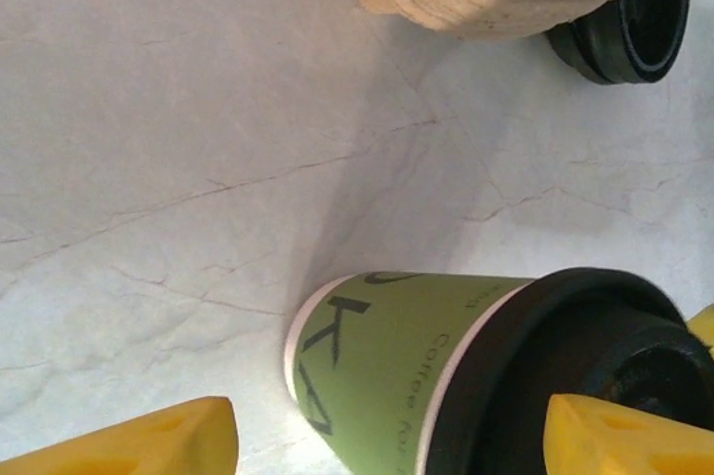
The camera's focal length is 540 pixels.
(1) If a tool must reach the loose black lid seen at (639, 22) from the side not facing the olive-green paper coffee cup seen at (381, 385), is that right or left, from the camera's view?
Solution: Right.
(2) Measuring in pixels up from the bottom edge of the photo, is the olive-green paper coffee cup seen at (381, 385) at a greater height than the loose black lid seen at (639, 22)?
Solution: No.
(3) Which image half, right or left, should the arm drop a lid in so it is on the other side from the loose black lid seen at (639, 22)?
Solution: Left.
